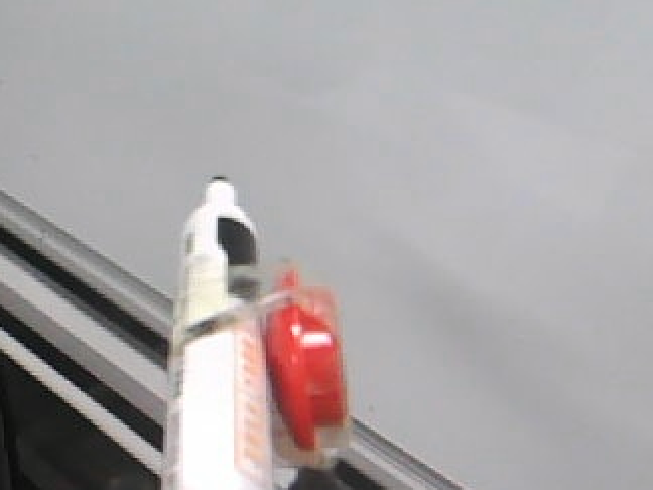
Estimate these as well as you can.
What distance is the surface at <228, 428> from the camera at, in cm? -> Along the camera's viewing axis, the surface at <228, 428> is 12.6 cm out.
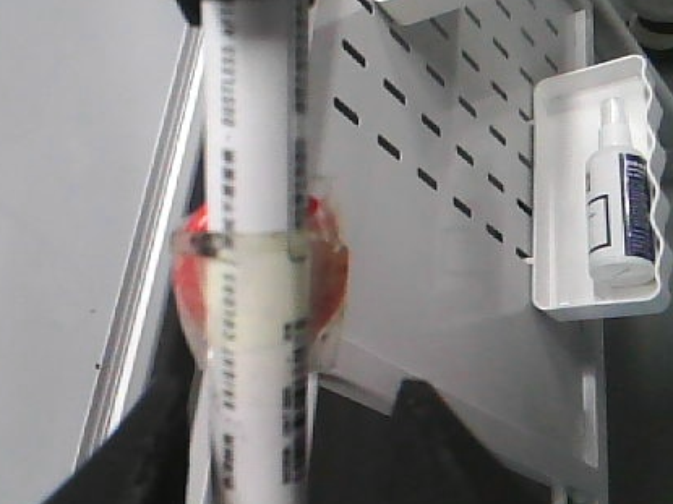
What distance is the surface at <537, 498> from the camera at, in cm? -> Along the camera's viewing axis, the surface at <537, 498> is 8.6 cm out.
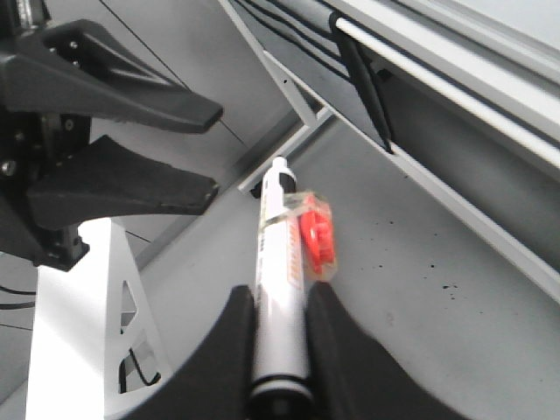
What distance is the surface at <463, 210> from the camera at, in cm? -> Along the camera's viewing axis, the surface at <463, 210> is 61.4 cm out.
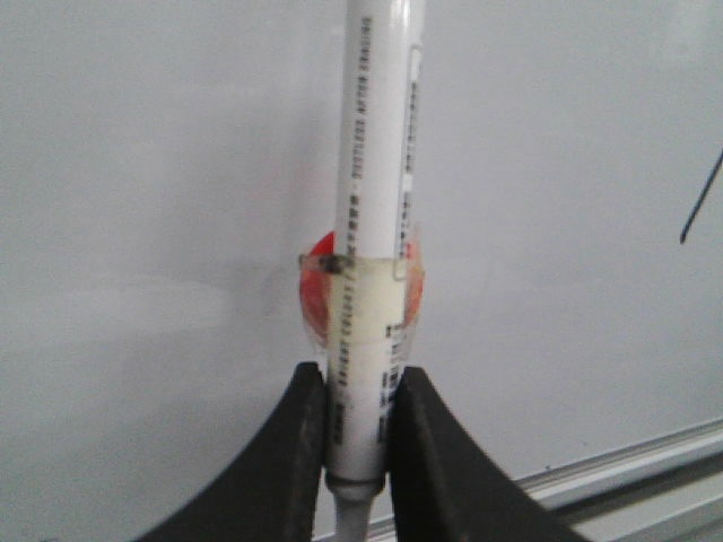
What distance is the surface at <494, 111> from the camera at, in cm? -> Along the camera's viewing axis, the surface at <494, 111> is 17.0 cm out.
